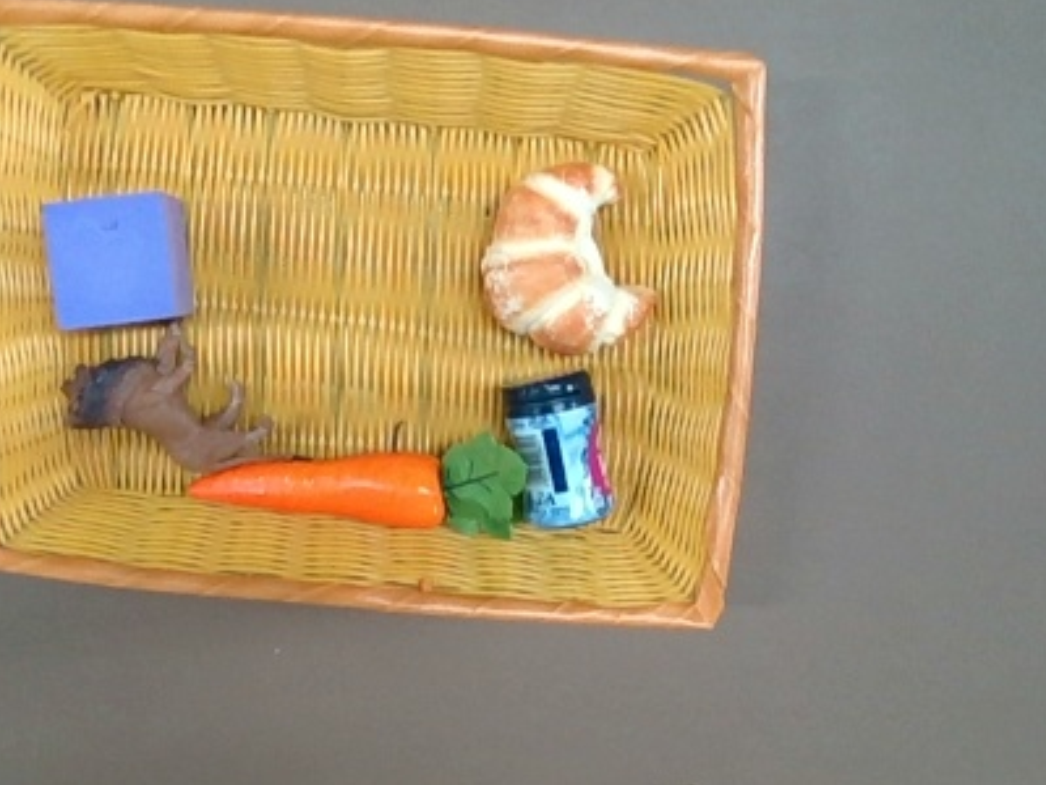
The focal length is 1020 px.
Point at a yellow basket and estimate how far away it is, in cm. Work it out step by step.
Pixel: (341, 158)
Endpoints: (320, 599), (363, 22)
Span in the image = sqrt((363 - 320)^2 + (599 - 22)^2) = 579 px
Real span ≈ 28.4 cm
Distance = focal length * real span / span in the image = 1020 * 28.4 / 579 = 50.0 cm
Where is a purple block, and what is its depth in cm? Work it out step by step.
Pixel: (118, 262)
Endpoints: (50, 267), (186, 252)
Span in the image = sqrt((186 - 50)^2 + (267 - 252)^2) = 137 px
Real span ≈ 6.6 cm
Distance = focal length * real span / span in the image = 1020 * 6.6 / 137 = 49.1 cm
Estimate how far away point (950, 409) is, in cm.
56.7
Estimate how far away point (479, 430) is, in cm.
56.5
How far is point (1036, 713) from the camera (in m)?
0.59
